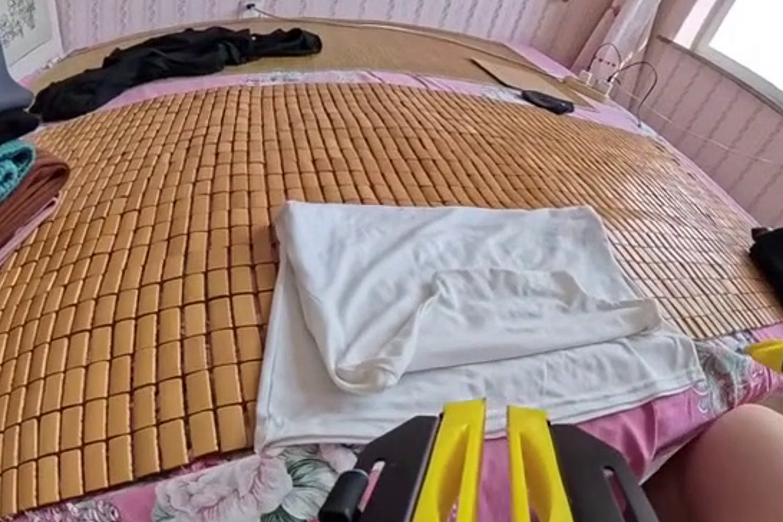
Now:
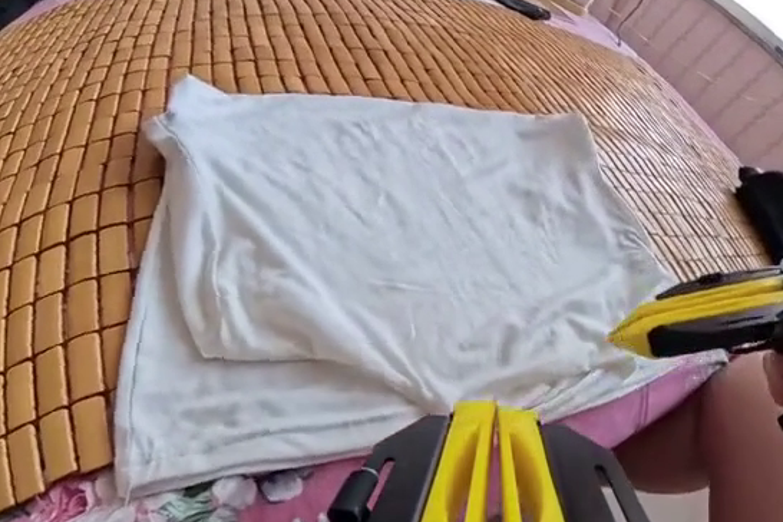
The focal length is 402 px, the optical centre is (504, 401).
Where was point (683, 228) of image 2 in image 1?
[691, 290]
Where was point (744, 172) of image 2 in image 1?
[756, 232]
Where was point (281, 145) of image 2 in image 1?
[366, 245]
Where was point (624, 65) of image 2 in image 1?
[643, 146]
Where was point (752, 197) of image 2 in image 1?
[764, 254]
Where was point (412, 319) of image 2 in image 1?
[466, 368]
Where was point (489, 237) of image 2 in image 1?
[523, 310]
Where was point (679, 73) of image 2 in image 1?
[698, 147]
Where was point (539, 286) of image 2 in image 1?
[562, 344]
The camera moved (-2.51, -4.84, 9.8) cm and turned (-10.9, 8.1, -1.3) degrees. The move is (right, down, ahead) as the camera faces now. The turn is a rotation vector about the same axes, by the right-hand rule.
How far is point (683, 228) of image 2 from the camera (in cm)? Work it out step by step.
Same point in image 1: (691, 290)
Lens distortion: too large to triangulate
Depth ≈ 54.0 cm
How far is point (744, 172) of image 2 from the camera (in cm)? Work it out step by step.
Same point in image 1: (756, 232)
Lens distortion: too large to triangulate
Depth ≈ 75.3 cm
